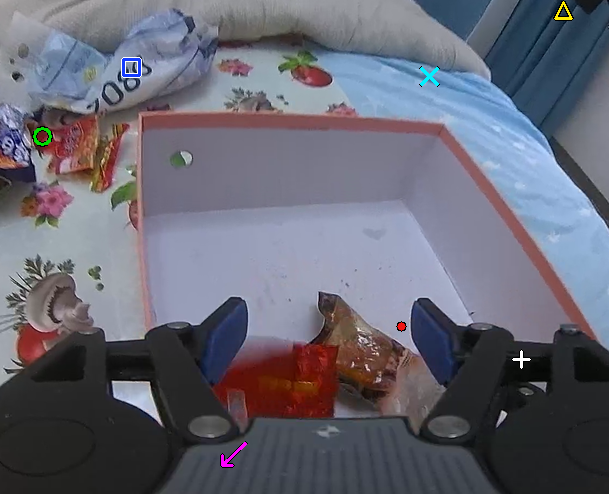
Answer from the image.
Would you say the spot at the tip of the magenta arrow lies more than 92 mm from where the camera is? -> no
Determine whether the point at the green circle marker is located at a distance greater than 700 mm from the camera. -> no
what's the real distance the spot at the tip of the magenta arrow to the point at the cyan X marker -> 802 mm
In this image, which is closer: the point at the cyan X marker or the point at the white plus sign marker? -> the point at the white plus sign marker
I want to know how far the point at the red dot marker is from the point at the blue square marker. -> 404 mm
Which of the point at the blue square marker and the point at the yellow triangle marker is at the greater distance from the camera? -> the point at the yellow triangle marker
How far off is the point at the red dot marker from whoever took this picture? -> 373 mm
